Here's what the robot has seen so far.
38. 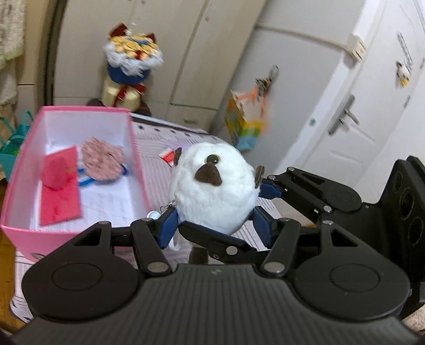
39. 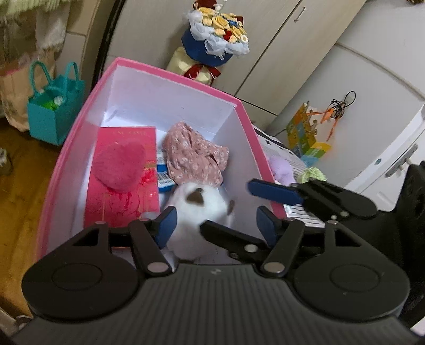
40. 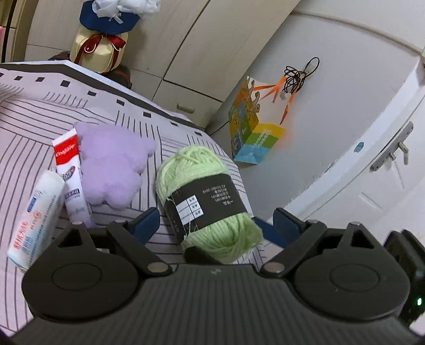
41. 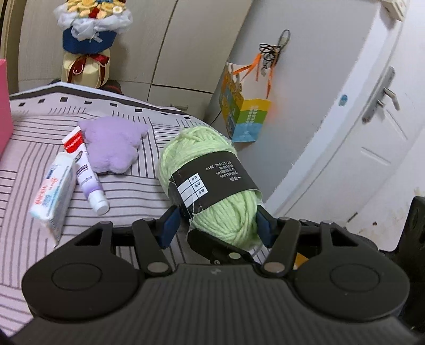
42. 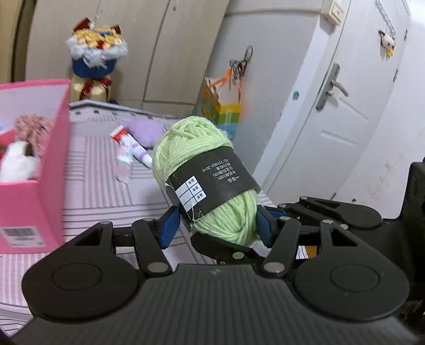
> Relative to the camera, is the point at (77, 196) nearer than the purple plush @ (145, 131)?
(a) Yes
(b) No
(a) Yes
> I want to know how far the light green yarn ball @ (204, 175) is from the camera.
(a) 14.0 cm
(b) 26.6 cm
(a) 14.0 cm
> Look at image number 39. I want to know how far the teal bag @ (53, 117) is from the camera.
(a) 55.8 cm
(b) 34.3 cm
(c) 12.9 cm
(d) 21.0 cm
(a) 55.8 cm
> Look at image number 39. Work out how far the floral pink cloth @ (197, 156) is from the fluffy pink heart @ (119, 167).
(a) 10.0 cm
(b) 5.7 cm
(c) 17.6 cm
(a) 10.0 cm
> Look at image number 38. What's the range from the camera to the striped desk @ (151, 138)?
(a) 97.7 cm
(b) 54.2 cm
(b) 54.2 cm
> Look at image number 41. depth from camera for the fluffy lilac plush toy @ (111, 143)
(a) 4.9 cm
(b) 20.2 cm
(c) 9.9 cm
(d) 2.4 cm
(b) 20.2 cm
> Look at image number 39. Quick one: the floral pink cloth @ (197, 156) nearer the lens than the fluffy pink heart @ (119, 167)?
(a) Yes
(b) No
(b) No
